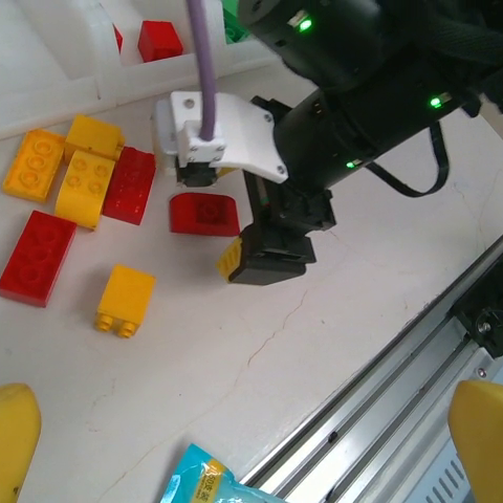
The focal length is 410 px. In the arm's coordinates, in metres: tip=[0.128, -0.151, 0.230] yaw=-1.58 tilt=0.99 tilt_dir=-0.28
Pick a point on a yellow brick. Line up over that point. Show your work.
Yellow brick: pixel (29, 178)
Going straight down, the gripper lands at: (118, 448)
Error right in the picture ≈ -0.095 m
Error up in the picture ≈ 0.188 m
Picture right, in the arm's axes = (cos(yaw), sin(yaw)) = (cos(-1.58), sin(-1.58)) = (-0.009, -1.000)
Picture up, in the arm's axes = (-sin(yaw), cos(yaw)) = (1.000, -0.009)
Move = error right · picture right + error up · picture up = -0.095 · (-0.009, -1.000) + 0.188 · (1.000, -0.009) = (0.189, 0.093) m
Target = tip + move = (0.128, -0.151) + (0.189, 0.093) = (0.317, -0.058) m
Length of the move = √(0.189² + 0.093²) = 0.211 m
Lined up before the move (within 0.02 m)? 0.211 ≥ 0.02, so no
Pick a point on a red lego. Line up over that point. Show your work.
Red lego: pixel (27, 282)
Going straight down, the gripper lands at: (118, 448)
Error right in the picture ≈ -0.077 m
Error up in the picture ≈ 0.098 m
Picture right, in the arm's axes = (cos(yaw), sin(yaw)) = (cos(-1.58), sin(-1.58)) = (-0.009, -1.000)
Picture up, in the arm's axes = (-sin(yaw), cos(yaw)) = (1.000, -0.009)
Move = error right · picture right + error up · picture up = -0.077 · (-0.009, -1.000) + 0.098 · (1.000, -0.009) = (0.099, 0.076) m
Target = tip + move = (0.128, -0.151) + (0.099, 0.076) = (0.227, -0.075) m
Length of the move = √(0.099² + 0.076²) = 0.125 m
Lined up before the move (within 0.02 m)? 0.125 ≥ 0.02, so no
